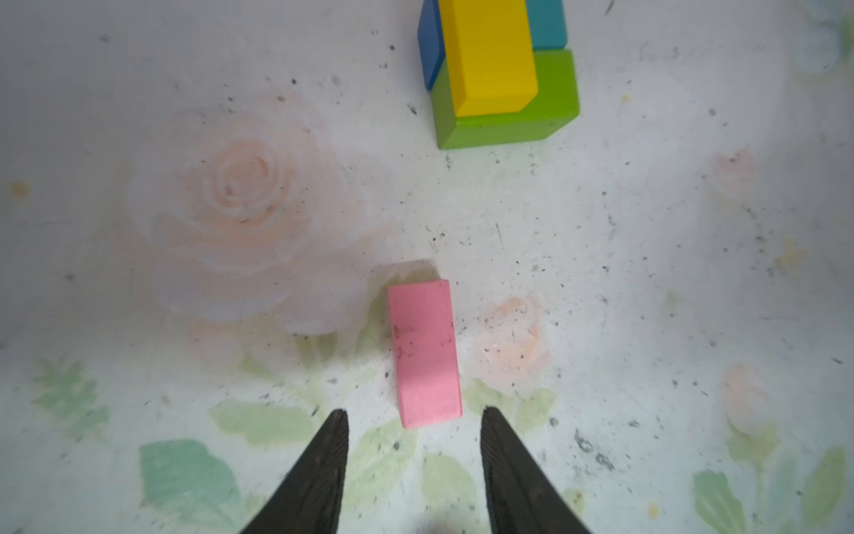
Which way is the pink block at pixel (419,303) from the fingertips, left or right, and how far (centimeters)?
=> Right: 0.3cm
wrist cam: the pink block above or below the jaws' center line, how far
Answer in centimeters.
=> Up: 0.8cm
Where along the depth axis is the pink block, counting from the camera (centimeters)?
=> Approximately 13.8cm
